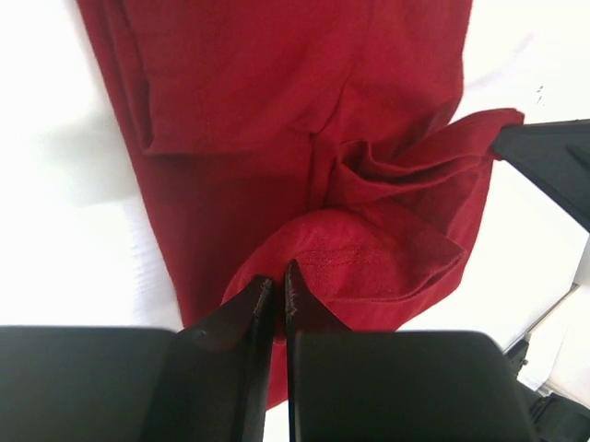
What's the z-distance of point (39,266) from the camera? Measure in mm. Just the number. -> 150
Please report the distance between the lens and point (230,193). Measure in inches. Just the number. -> 7
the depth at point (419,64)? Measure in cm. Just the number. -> 21
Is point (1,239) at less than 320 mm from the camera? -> Yes
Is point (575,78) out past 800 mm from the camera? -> No
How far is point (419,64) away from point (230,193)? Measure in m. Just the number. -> 0.14
